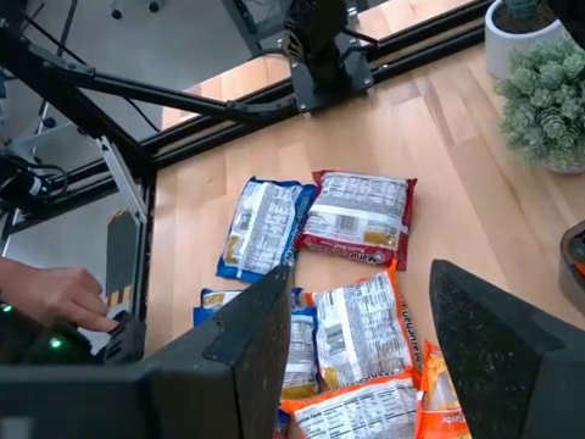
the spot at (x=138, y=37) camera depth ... 2.93 meters
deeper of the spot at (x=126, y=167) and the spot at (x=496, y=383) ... the spot at (x=126, y=167)
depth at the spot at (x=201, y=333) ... 0.07 meters
